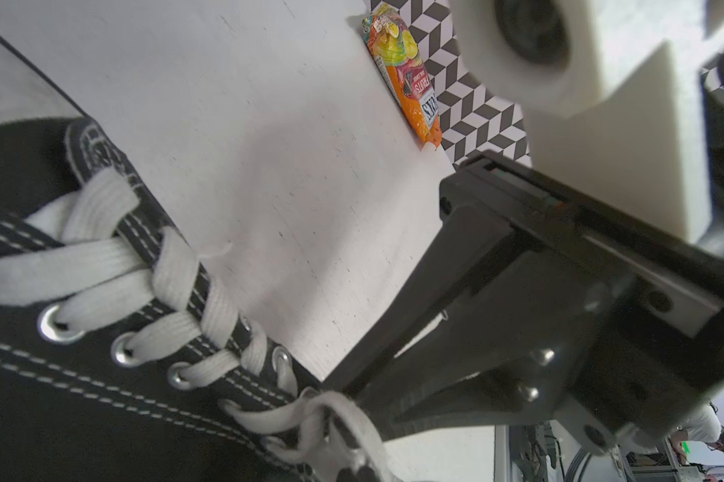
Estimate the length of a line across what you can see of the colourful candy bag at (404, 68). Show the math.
True size ≈ 16.5 cm
Opposite edges: (373, 11), (441, 137)
Size in the image = √((441 - 373)² + (137 - 11)²) = 143 px
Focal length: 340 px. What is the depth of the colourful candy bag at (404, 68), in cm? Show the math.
Distance = focal length · true size / size in the image = 340 · 16.5 / 143 = 39.2 cm
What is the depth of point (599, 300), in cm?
8.7
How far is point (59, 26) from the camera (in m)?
0.14
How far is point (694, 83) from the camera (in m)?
0.07
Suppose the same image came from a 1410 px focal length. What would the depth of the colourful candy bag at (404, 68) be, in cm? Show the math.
Distance = focal length · true size / size in the image = 1410 · 16.5 / 143 = 162.7 cm
